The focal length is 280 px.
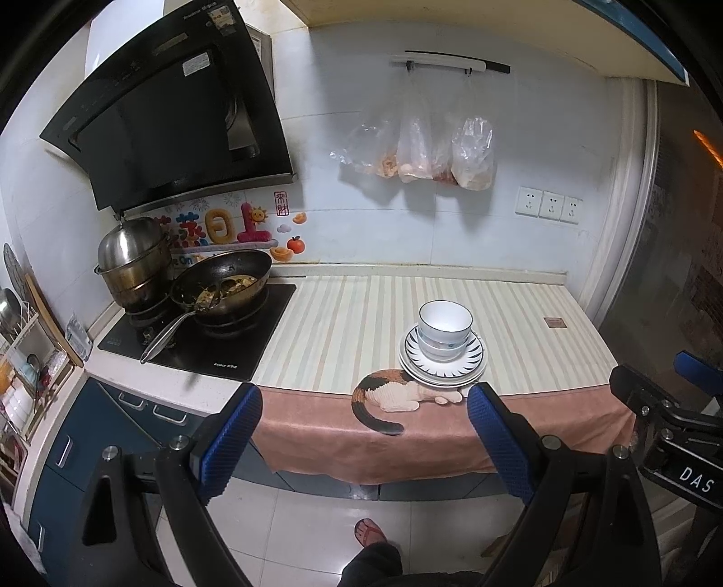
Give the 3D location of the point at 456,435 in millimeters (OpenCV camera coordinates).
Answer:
(190, 275, 502)

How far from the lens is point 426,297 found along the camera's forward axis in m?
0.876

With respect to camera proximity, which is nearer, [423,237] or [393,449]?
[393,449]

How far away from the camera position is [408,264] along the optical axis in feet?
3.165

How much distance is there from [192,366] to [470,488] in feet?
3.357

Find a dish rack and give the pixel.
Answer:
[23, 361]

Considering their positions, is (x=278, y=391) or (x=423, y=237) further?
(x=423, y=237)

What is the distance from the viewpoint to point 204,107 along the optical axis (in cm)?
44.3

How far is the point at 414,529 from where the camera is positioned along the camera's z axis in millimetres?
885

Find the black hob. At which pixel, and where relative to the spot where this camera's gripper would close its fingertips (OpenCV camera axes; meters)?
(204,343), offset (-0.467, 0.088, 0.582)

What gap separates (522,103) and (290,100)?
69.8cm

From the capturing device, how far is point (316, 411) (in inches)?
21.88

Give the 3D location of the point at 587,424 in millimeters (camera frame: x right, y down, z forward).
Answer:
(547, 300, 462)

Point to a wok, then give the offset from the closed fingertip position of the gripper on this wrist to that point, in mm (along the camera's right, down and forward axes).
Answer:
[222, 284], offset (-457, -90, 685)

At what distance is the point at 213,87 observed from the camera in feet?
1.347

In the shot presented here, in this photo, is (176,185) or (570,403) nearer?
(570,403)

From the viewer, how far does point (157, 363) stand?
643mm

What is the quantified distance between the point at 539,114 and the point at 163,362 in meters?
1.363

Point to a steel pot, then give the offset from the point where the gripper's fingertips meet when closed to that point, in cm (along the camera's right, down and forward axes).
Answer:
(131, 259), offset (-76.4, -17.3, 54.0)

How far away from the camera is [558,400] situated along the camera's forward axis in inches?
20.50

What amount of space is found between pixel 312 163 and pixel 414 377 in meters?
0.679
